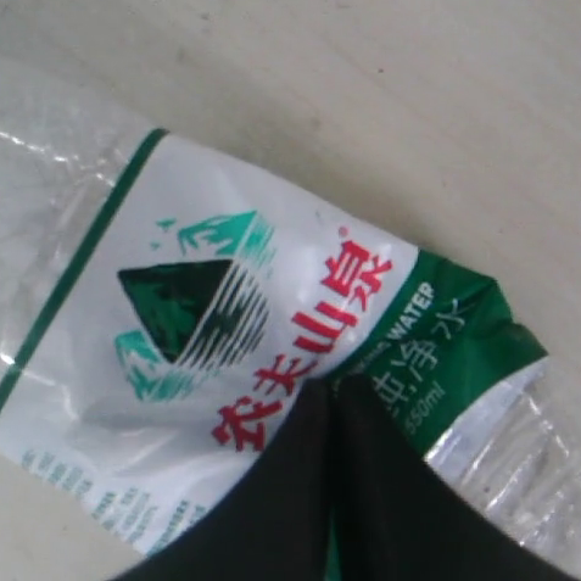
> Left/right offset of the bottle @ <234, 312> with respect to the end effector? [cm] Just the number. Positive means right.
-1.8
